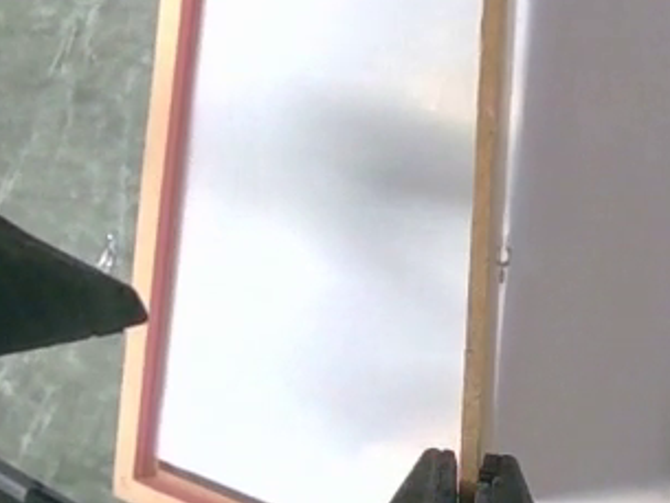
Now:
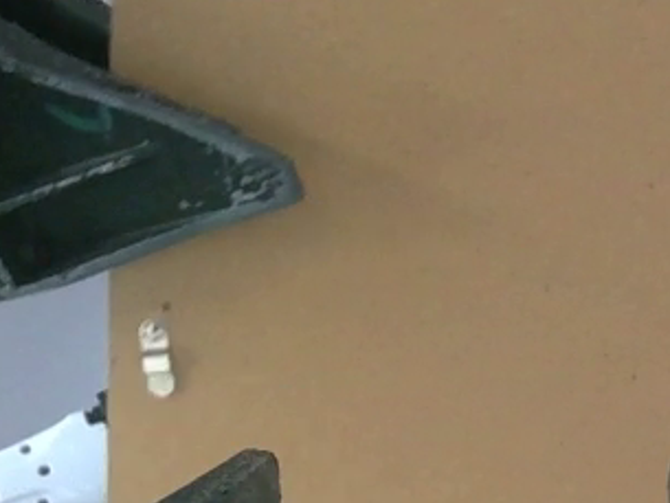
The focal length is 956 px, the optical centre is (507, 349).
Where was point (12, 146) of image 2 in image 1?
moved
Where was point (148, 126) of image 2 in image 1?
moved
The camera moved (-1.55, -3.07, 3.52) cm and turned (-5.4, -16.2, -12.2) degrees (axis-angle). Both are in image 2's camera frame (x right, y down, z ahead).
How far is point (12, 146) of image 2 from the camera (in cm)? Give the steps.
In image 1: it moved, so can't triangulate
Depth by eye ≈ 23.9 cm
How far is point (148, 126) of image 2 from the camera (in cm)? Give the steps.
In image 1: it moved, so can't triangulate
Depth by eye ≈ 23.8 cm
